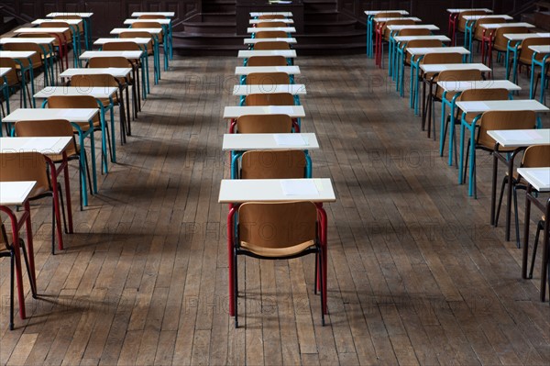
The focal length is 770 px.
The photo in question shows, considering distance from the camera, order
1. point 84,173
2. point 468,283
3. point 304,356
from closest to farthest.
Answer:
point 304,356
point 468,283
point 84,173

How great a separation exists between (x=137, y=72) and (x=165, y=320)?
545 centimetres

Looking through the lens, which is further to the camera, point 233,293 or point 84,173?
point 84,173

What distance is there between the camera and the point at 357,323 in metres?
4.31

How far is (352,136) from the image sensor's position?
8.36m

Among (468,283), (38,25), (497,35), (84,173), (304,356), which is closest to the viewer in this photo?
(304,356)

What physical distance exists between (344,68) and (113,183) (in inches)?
255

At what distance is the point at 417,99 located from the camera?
9469mm

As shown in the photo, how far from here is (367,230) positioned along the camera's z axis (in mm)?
5676

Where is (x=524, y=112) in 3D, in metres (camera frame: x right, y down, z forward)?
(1.92, -0.54, 5.95)

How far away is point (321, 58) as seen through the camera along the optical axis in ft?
44.0

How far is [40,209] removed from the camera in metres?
6.11

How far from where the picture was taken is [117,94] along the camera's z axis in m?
8.07

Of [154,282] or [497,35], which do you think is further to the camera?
[497,35]

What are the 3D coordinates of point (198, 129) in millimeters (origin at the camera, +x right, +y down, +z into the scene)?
(-852, -592, 8625)

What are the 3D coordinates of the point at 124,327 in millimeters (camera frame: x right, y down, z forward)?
(-831, 798, 4270)

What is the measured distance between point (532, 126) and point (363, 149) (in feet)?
7.06

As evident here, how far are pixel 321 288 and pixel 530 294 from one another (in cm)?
129

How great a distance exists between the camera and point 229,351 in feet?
13.2

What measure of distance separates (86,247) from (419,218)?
8.11ft

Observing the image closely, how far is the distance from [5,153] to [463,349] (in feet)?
9.78

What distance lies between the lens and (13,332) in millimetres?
4211

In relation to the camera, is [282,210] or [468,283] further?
[468,283]
